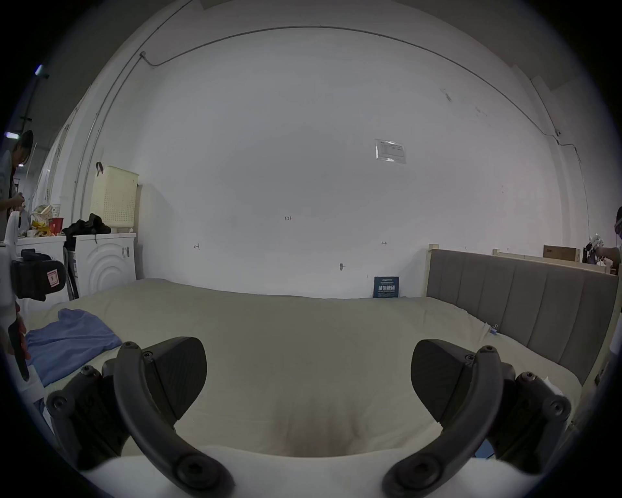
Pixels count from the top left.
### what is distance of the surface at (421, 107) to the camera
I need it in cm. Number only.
100.3

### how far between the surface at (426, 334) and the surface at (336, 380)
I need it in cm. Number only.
40.3

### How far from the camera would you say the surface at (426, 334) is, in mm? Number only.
546

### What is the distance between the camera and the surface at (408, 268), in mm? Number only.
1103

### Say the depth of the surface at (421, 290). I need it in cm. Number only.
110.5

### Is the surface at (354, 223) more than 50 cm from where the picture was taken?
Yes.

